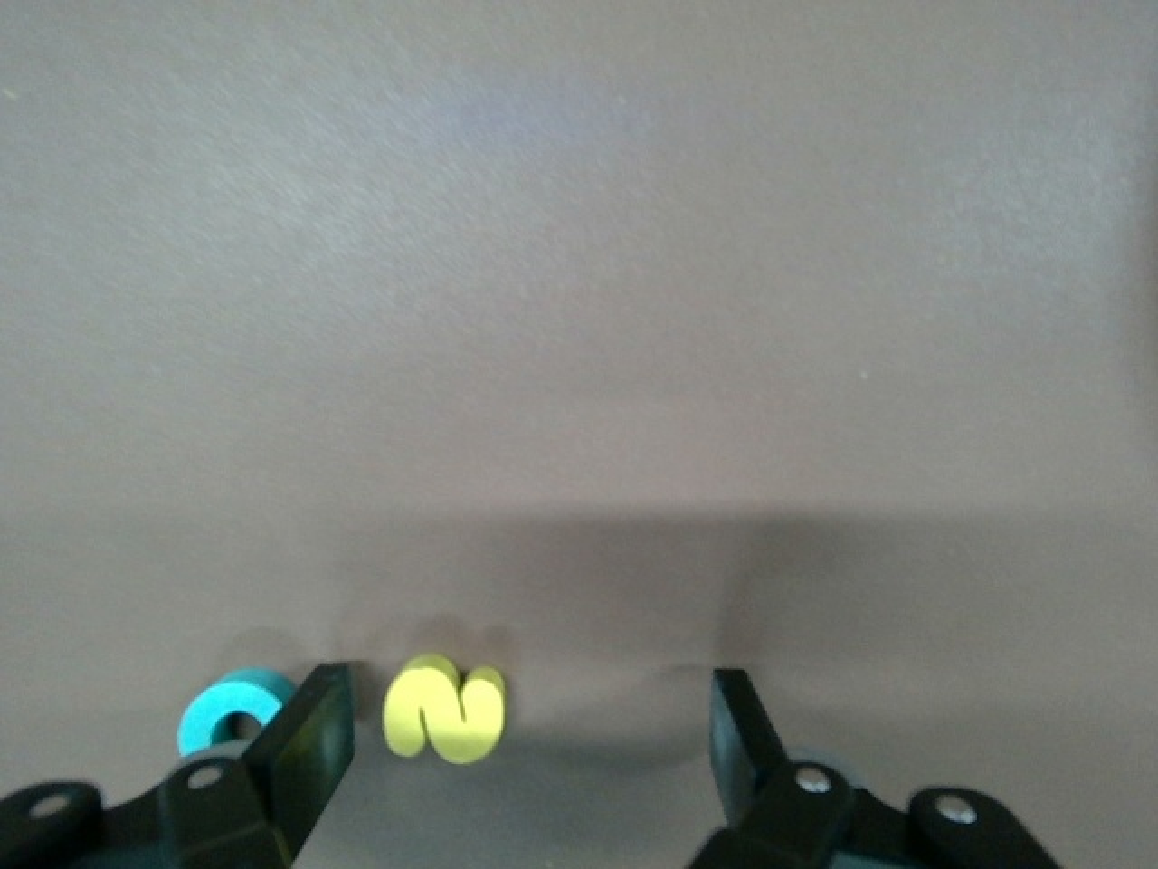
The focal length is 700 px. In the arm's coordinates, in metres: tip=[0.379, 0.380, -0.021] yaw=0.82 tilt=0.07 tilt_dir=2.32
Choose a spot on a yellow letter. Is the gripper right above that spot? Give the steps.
Yellow letter: pixel (424, 705)
Spot straight below the gripper: (537, 692)
Gap right in the picture ~ -0.022 m
Gap up in the picture ~ 0.006 m
Picture right, in the arm's axes = (cos(yaw), sin(yaw)) = (cos(0.82), sin(0.82)) = (0.682, 0.731)
Picture up, in the arm's axes = (-sin(yaw), cos(yaw)) = (-0.731, 0.682)
Move = gap right * picture right + gap up * picture up = -0.022 * (0.682, 0.731) + 0.006 * (-0.731, 0.682) = (-0.019, -0.012) m
Target = tip + move = (0.379, 0.380) + (-0.019, -0.012) = (0.360, 0.368) m
Length of the move = sqrt((-0.019)**2 + (-0.012)**2) = 0.022 m
Lined up (within 0.02 m)? 0.022 >= 0.02, so no
